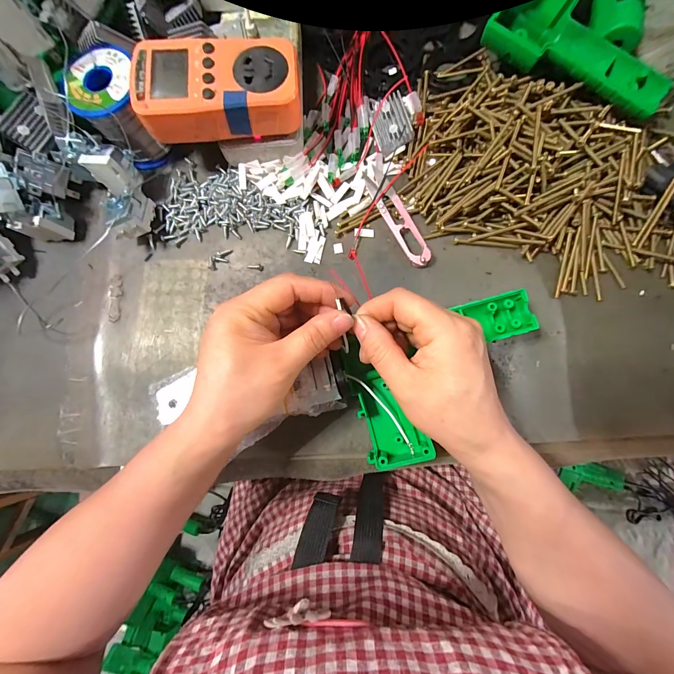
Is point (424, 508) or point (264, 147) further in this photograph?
point (424, 508)

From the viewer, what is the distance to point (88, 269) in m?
0.283

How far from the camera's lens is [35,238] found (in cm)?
28.7

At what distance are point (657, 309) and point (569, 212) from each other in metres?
0.112

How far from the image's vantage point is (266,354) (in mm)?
170

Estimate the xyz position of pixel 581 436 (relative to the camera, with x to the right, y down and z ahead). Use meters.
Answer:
(0.200, 0.082, 0.245)

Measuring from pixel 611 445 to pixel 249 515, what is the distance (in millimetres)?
363

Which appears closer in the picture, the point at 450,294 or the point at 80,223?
the point at 450,294

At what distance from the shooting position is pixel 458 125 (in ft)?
0.876

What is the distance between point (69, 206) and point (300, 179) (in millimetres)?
228

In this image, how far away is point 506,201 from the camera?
26.0cm

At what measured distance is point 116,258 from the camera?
286 mm

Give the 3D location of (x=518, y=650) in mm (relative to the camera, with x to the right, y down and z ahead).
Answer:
(98, 168, 161)

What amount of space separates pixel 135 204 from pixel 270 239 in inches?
4.74

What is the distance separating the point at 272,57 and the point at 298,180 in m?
0.086

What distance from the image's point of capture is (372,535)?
263 millimetres

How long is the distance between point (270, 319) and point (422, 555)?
0.787ft

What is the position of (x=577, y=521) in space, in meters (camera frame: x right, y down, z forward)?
(0.145, 0.111, 0.181)

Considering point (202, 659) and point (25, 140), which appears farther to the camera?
point (25, 140)

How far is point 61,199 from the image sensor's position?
287 mm

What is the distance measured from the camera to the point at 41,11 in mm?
251

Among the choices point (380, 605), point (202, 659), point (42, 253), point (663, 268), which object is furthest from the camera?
point (42, 253)

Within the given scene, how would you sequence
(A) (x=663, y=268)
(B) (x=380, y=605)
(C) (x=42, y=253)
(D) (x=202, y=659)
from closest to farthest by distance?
(D) (x=202, y=659) < (B) (x=380, y=605) < (A) (x=663, y=268) < (C) (x=42, y=253)
